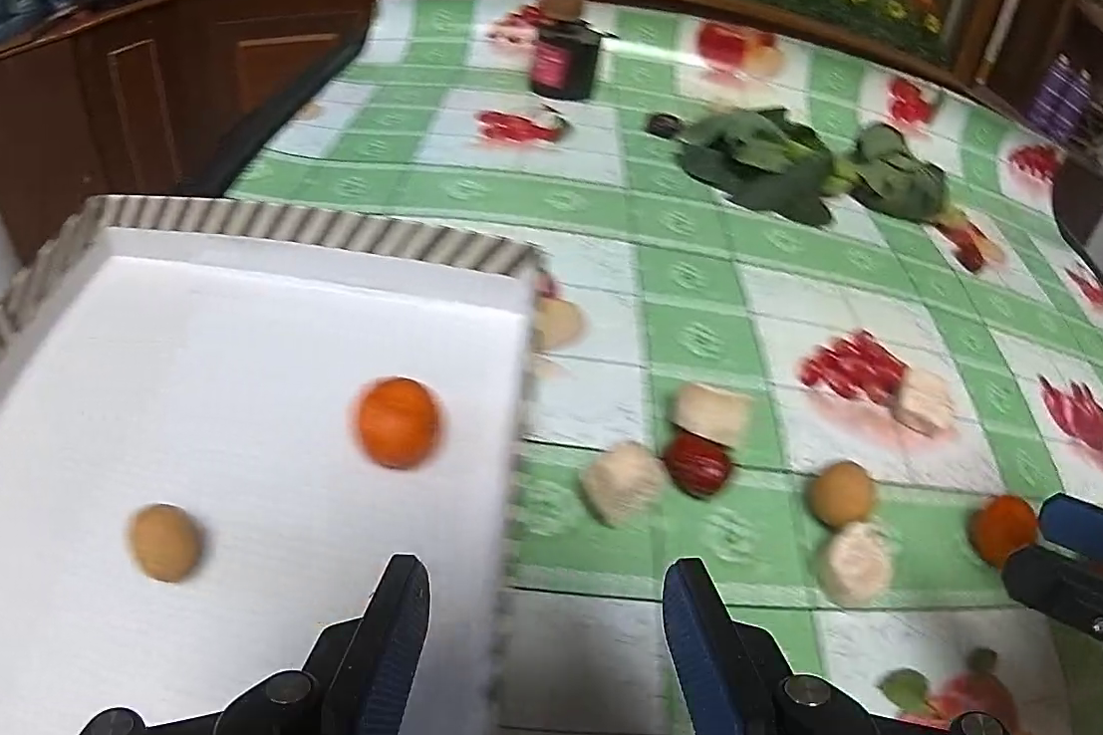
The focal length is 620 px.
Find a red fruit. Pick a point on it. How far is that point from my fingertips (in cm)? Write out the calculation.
Where the fingertips would meet: at (542, 589), depth ~ 13.1 cm
Red fruit: at (698, 463), depth ~ 21.8 cm
Ahead = object depth - fingertip depth = 21.8 - 13.1 = 8.7 cm
Right of the fingertips ~ 5.7 cm
Down from the fingertips ~ -2.2 cm
Total distance = sqrt(ahead**2 + right**2 + down**2) = sqrt(8.7**2 + 5.7**2 + (-2.2)**2) = 10.6 cm
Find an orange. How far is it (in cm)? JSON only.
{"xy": [1005, 528], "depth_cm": 20.8}
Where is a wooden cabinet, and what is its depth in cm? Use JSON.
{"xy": [84, 78], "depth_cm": 86.2}
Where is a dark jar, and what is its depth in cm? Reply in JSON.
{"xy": [564, 58], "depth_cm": 42.2}
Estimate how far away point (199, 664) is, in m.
0.156
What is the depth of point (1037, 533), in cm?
20.4
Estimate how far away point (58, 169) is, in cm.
100.2
